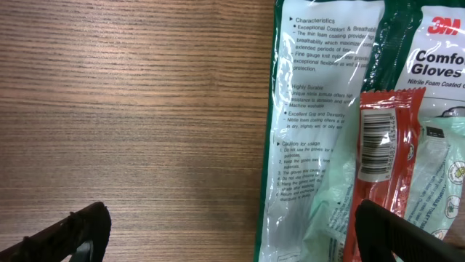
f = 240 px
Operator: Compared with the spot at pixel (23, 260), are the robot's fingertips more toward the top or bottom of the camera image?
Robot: top
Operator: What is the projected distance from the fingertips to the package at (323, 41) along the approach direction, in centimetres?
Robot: 6.2 centimetres
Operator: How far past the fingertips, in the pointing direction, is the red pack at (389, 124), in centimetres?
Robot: 1.9 centimetres
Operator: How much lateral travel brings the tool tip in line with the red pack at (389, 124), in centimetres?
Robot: 6.7 centimetres to the right
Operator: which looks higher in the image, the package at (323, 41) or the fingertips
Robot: the package at (323, 41)
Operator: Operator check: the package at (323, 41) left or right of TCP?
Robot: right
